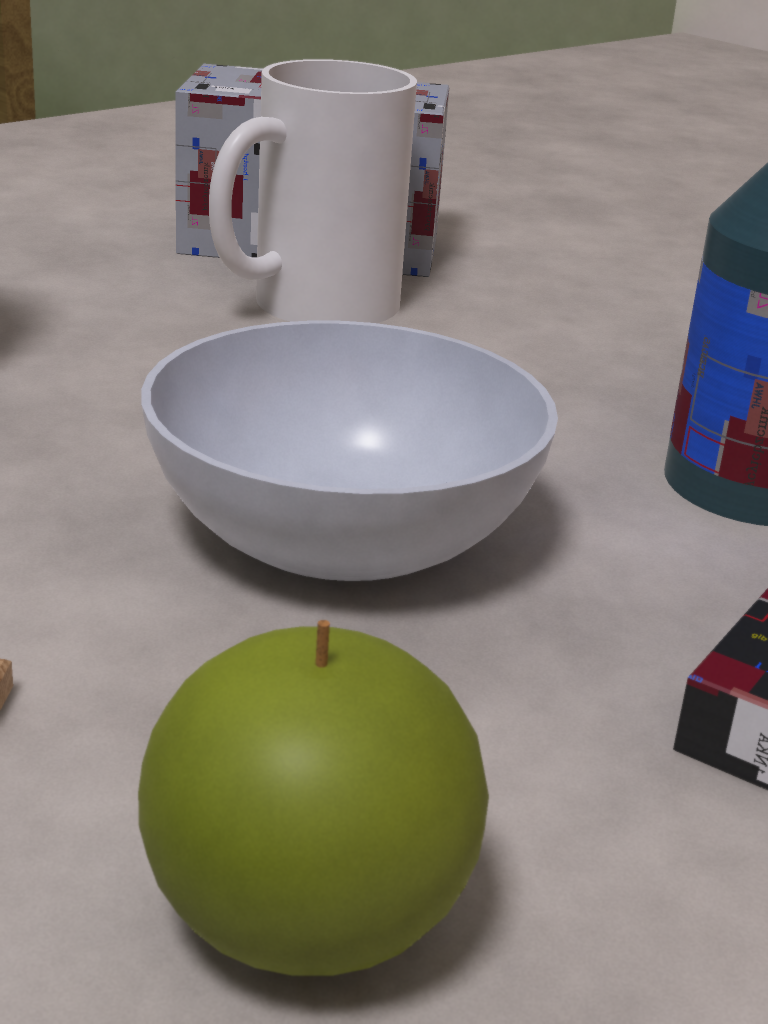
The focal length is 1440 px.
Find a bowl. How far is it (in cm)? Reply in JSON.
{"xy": [347, 437], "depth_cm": 52.5}
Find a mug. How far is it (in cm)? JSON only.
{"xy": [323, 190], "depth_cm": 62.8}
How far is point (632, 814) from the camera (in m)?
0.372
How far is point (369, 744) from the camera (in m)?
0.285
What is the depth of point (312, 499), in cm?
41.0
